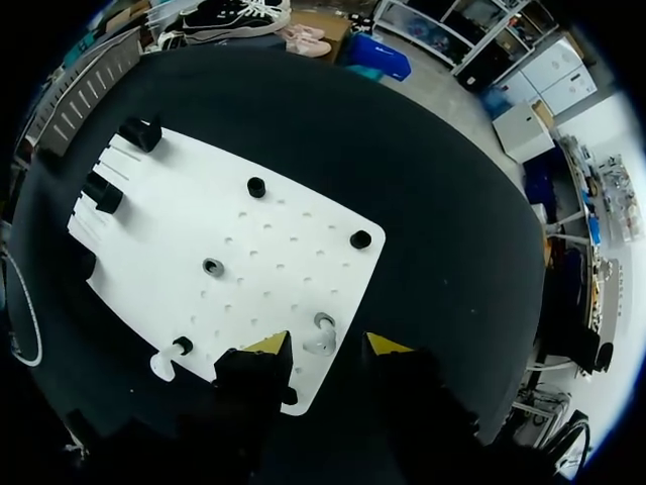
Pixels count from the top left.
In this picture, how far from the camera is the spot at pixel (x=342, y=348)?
Maybe 14.7 cm.

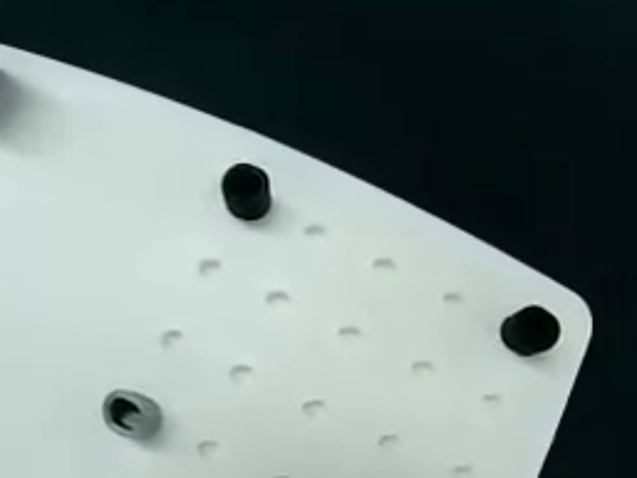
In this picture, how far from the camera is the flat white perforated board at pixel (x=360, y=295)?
Maybe 13.1 cm.

